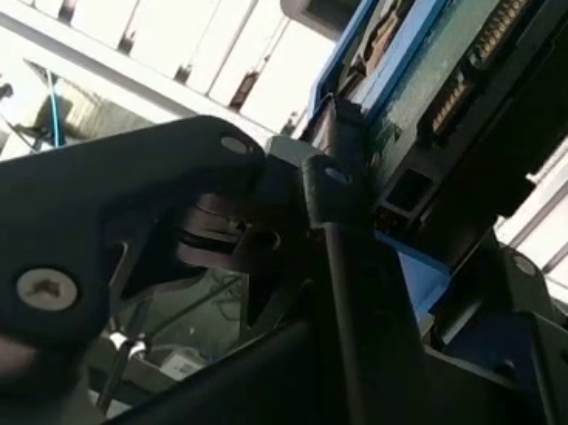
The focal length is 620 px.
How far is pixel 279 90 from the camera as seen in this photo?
0.420 meters

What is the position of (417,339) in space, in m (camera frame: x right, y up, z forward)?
(0.018, -0.017, 0.083)

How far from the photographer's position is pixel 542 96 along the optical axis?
10.3cm

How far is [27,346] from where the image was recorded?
0.066m

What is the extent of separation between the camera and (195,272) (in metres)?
0.109

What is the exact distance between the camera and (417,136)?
0.113m

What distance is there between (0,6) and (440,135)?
0.376m

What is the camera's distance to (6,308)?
0.068 metres

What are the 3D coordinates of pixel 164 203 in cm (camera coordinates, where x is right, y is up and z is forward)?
(-1.8, 0.1, 9.7)

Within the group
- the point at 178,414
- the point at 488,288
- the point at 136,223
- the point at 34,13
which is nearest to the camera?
the point at 178,414

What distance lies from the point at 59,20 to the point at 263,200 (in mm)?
350

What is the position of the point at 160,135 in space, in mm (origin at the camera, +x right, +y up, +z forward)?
(-20, 13, 105)

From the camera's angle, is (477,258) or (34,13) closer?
(477,258)

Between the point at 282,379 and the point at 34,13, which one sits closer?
the point at 282,379

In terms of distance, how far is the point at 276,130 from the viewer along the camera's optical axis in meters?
0.436

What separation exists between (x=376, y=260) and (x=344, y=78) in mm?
112

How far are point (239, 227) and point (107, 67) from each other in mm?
349

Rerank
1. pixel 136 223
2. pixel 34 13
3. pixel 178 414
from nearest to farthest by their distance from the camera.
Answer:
pixel 178 414 → pixel 136 223 → pixel 34 13

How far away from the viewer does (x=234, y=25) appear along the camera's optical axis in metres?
0.399

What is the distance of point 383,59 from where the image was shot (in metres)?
0.159

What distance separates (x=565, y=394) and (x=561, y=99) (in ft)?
0.166

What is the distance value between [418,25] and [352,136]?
30mm

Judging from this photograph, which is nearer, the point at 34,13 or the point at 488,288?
the point at 488,288
